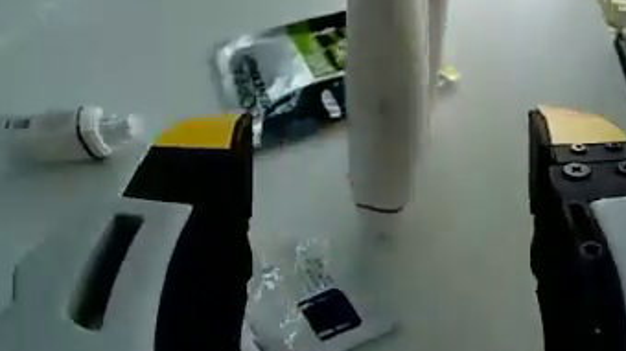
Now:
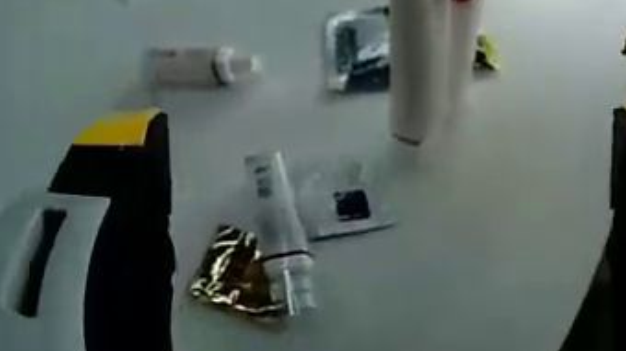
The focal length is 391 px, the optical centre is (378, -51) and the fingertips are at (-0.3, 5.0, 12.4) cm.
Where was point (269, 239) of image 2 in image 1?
out of view
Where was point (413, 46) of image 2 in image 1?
[387, 60]
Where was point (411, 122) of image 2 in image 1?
[387, 179]
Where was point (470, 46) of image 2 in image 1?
[440, 59]
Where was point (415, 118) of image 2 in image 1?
[393, 172]
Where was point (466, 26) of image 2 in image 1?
[436, 28]
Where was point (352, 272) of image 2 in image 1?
out of view
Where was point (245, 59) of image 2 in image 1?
[121, 121]
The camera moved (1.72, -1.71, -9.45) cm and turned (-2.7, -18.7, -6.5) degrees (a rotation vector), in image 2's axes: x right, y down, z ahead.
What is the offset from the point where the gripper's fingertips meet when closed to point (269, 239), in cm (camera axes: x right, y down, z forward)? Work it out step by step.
Same point in image 1: out of view, so can't triangulate
Estimated depth ≈ 17.1 cm
Right of the camera ≈ -6.2 cm
Down from the camera ≈ 16.6 cm
Offset = (right, down, depth) - fingertips = (-6.2, 16.6, 17.1) - (-0.3, 5.0, 12.4) = (-5.9, 11.6, 4.7) cm
Between the fingers? no
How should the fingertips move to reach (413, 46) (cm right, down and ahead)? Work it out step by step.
Same point in image 1: (387, 60)
Lens distortion: small
Corrected for the turn = (387, 60) rotated by (2.7, 18.7, 6.5) degrees = (507, 54)
Shift in x = 507 - 413 = 94 px
Pixels from centre = 507 - 378 = 129 px
Depth = (focal length × move right - pixels from centre × move ahead) / shift = (391 × 1.72 - 129 × (-9.45)) / 94 = (672.52 - (-1219.05)) / 94 = 1891.57 / 94 = 20.1 cm
Right of the camera = (x - centre x) × depth / focal length = (413 - 378) × 20.1 / 391 = 1.8 cm
Down from the camera = (y - centre y) × depth / focal length = (46 - (-51)) × 20.1 / 391 = 5.0 cm
Offset = (right, down, depth) - fingertips = (1.8, 5.0, 20.1) - (-0.3, 5.0, 12.4) = (2.1, 0.0, 7.7) cm
Between the fingers? no
